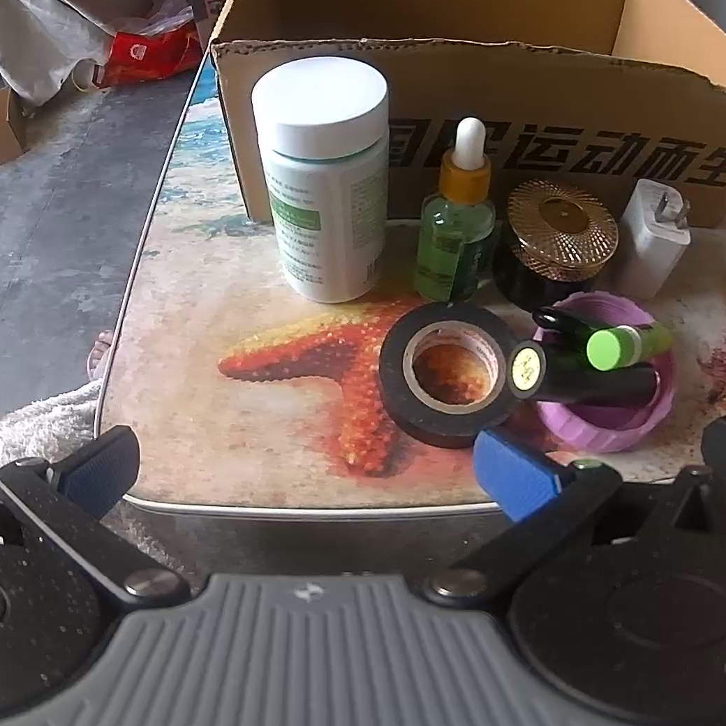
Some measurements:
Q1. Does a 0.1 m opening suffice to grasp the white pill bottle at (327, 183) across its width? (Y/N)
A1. Y

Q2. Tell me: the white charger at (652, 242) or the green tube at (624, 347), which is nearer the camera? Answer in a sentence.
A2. The nearer one is the green tube.

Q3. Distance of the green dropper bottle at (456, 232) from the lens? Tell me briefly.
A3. 0.215 m or so.

